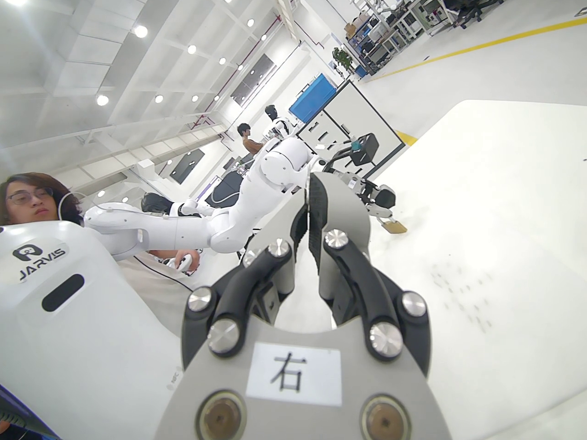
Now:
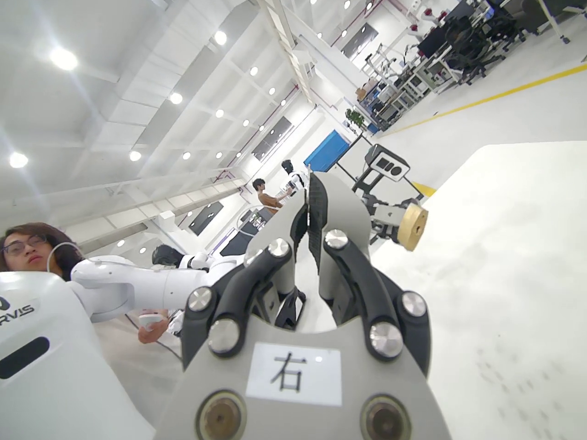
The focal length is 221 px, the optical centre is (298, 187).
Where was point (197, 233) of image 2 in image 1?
[179, 182]
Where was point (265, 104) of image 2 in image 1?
[243, 39]
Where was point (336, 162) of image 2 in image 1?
[323, 109]
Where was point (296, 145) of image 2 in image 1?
[279, 88]
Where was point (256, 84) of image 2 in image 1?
[232, 14]
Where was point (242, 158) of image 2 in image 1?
[220, 102]
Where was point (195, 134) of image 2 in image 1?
[167, 74]
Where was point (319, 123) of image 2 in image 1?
[304, 64]
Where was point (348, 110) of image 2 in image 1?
[336, 49]
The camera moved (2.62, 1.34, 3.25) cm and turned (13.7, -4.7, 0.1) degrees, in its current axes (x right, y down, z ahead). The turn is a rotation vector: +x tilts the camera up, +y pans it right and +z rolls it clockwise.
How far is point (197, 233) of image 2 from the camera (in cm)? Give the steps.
In image 1: (179, 182)
Lens distortion: small
Corrected for the turn = (179, 182) rotated by (-13.7, 4.7, -0.1) degrees = (199, 235)
Disparity in x = 199 - 197 = 2 px, too small to triangulate
Estimated depth: about 611.1 cm
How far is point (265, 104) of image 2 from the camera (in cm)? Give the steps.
In image 1: (243, 39)
Lens distortion: small
Corrected for the turn = (243, 39) rotated by (-13.7, 4.7, -0.1) degrees = (267, 108)
Disparity in y = 108 - 104 = 4 px, too small to triangulate
Estimated depth: about 661.7 cm
